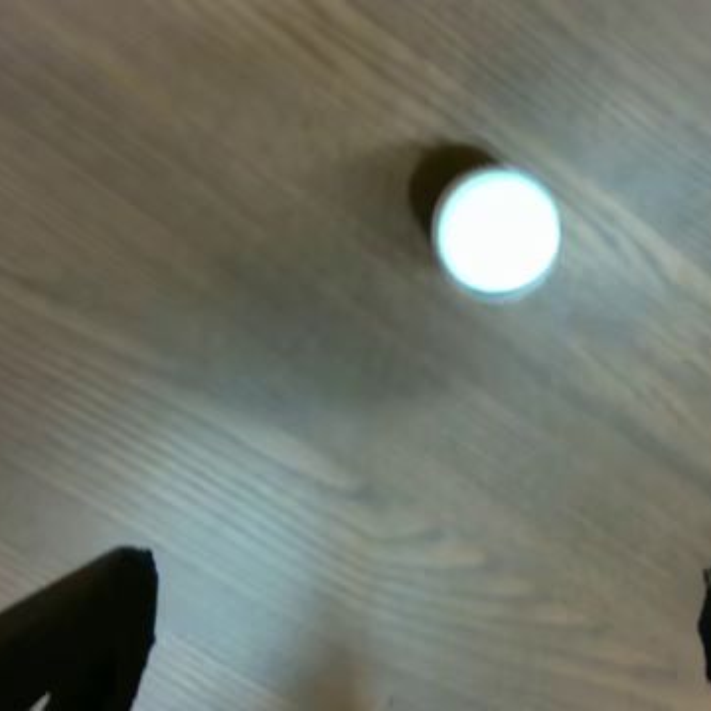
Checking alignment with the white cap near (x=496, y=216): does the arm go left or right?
right
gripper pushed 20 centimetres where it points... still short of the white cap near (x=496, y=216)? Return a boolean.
false
